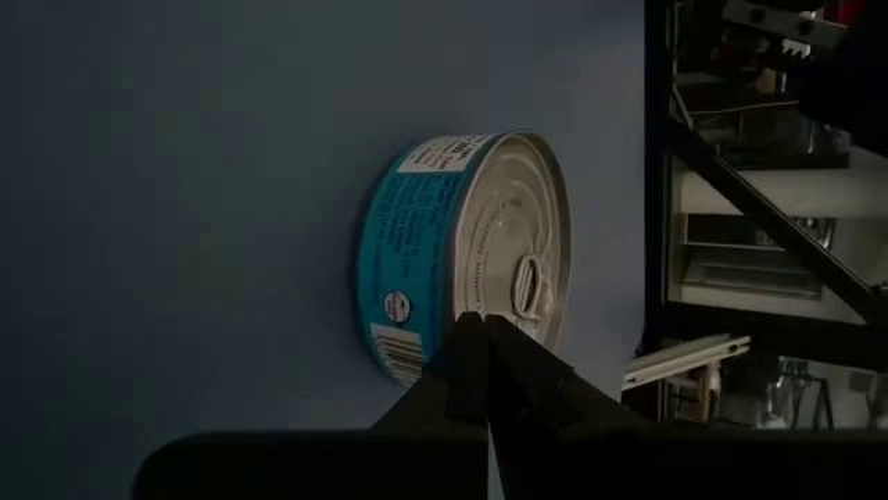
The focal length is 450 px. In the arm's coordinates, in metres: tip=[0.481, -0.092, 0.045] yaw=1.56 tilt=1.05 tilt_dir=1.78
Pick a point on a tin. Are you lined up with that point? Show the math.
Tin: pixel (465, 250)
Where the gripper would land, going straight down: (409, 318)
Error right in the picture: about 0.007 m
Error up in the picture: about 0.019 m
Picture right, in the arm's axes = (cos(yaw), sin(yaw)) = (cos(1.56), sin(1.56)) = (0.011, 1.000)
Picture up, in the arm's axes = (-sin(yaw), cos(yaw)) = (-1.000, 0.011)
Move = error right * picture right + error up * picture up = 0.007 * (0.011, 1.000) + 0.019 * (-1.000, 0.011) = (-0.019, 0.007) m
Goal = tip + move = (0.481, -0.092) + (-0.019, 0.007) = (0.462, -0.085) m
Distance to move = sqrt((-0.019)^2 + 0.007^2) = 0.02025 m
Lined up (within 0.02 m)? 0.02025 >= 0.02, so no
